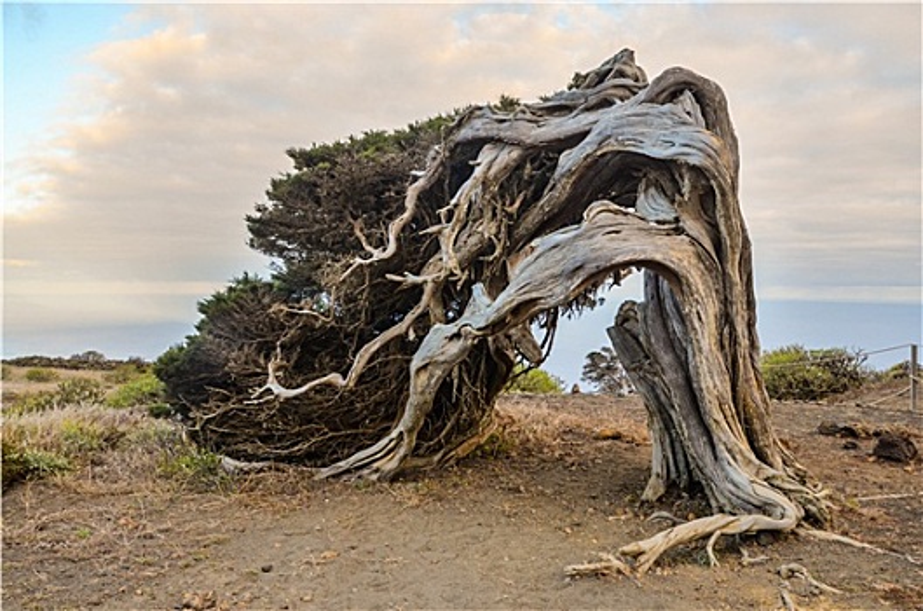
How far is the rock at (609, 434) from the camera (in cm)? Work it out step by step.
Endpoints: (593, 435), (623, 435)
Physical size ≈ 33.4 cm
Size in the image = 623 - 593 = 30 px
Focal length ≈ 780 px
Distance = focal length · physical size / size in the image = 780 · 33.4 / 30 = 868.4 cm
